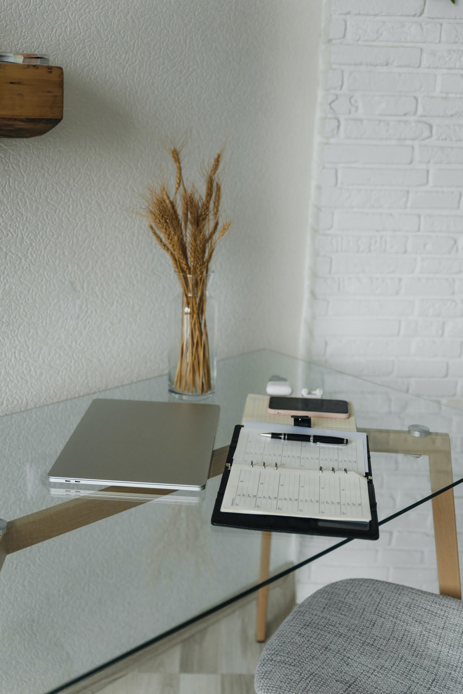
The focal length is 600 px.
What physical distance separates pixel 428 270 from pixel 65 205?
853 mm

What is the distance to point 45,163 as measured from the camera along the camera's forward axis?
1.09 meters

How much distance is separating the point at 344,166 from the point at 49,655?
116 centimetres

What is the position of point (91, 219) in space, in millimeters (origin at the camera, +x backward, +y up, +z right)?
(-1173, 248, -273)

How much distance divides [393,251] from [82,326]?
0.74m

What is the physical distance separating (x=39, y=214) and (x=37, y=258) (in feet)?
0.26

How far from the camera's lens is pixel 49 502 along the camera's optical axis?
824 millimetres

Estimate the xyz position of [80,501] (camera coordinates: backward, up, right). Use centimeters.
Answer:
(-82, -21, -21)

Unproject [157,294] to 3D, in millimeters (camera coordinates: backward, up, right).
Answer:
(-1308, 113, -162)

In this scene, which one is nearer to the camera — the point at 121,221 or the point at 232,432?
the point at 232,432

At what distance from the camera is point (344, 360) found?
59.1 inches

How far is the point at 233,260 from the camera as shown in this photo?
4.61 ft

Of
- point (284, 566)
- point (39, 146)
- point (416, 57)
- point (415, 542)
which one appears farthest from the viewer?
point (415, 542)

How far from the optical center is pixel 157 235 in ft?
3.61

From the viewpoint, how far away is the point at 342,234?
1427 mm

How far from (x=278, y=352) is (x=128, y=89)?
67cm

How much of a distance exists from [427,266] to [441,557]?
68cm

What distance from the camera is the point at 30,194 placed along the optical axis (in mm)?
1082

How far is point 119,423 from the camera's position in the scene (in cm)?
103

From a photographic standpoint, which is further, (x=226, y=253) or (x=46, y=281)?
(x=226, y=253)

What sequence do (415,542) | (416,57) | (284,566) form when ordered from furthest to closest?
(415,542) > (416,57) > (284,566)

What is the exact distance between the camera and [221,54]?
1259 millimetres

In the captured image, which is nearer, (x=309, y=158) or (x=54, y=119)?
(x=54, y=119)
